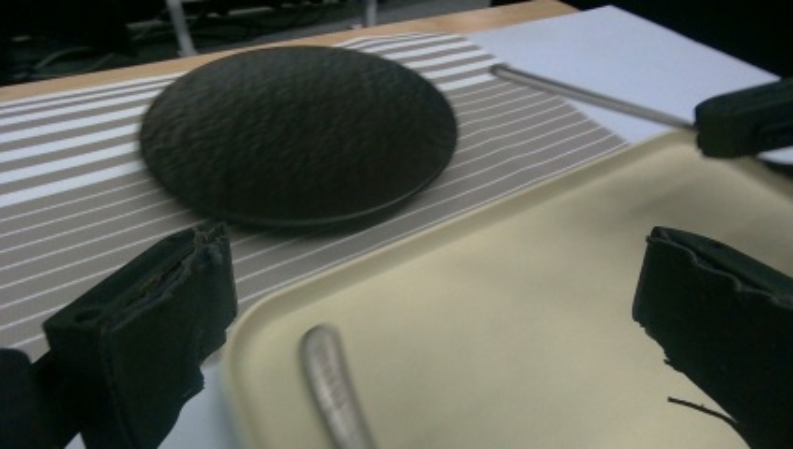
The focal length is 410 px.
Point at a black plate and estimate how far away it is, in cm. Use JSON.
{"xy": [302, 131], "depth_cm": 28.7}
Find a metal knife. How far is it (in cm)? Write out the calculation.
Location: (328, 384)
Edges: (315, 397), (352, 384)
Size in the image = √((352 − 315)² + (397 − 384)²) = 39 px
Real size ≈ 1.6 cm
Depth = focal length × real size / size in the image = 410 × 1.6 / 39 = 16.8 cm
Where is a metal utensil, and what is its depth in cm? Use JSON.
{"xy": [588, 96], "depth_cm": 36.7}
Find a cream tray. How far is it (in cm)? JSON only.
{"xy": [524, 309], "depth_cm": 20.7}
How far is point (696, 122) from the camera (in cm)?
18.6
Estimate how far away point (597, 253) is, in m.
0.24
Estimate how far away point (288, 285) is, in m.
0.19
